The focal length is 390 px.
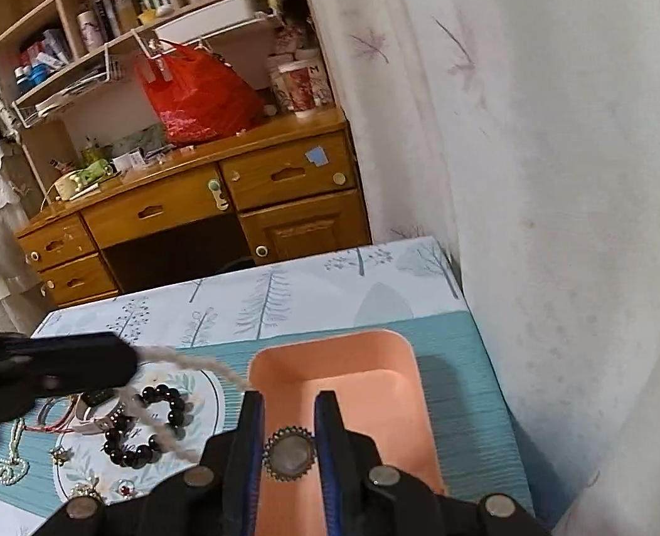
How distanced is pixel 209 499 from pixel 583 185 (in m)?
0.19

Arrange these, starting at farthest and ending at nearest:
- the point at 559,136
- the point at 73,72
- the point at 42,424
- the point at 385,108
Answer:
the point at 73,72, the point at 385,108, the point at 42,424, the point at 559,136

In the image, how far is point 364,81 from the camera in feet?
1.84

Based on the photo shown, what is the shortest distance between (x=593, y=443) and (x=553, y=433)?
38mm

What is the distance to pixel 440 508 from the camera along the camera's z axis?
66 millimetres

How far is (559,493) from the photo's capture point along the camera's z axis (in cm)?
22.6

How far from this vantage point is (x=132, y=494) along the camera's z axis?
0.24 metres

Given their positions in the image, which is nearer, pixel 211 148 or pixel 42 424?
pixel 42 424

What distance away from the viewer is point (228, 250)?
48.65 inches

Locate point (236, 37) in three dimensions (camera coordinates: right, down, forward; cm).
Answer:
(-30.2, -82.4, 115.4)

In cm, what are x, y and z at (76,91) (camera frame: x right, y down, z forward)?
(-81.2, -61.3, 96.9)

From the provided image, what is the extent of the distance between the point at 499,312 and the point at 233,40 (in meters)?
1.34

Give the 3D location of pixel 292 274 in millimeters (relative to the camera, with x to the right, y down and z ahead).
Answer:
(-47, 9, 477)

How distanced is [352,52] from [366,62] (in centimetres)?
2.7

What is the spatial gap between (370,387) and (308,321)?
0.12m

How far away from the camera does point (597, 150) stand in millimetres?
137

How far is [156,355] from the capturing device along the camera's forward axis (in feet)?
0.48

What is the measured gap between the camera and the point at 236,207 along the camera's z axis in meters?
1.01

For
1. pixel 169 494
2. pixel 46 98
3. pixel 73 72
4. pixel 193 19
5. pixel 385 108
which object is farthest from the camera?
pixel 46 98

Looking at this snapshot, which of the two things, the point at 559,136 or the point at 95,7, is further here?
the point at 95,7

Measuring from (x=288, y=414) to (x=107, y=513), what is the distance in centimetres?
24.1

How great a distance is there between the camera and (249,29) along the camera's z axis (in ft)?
3.40
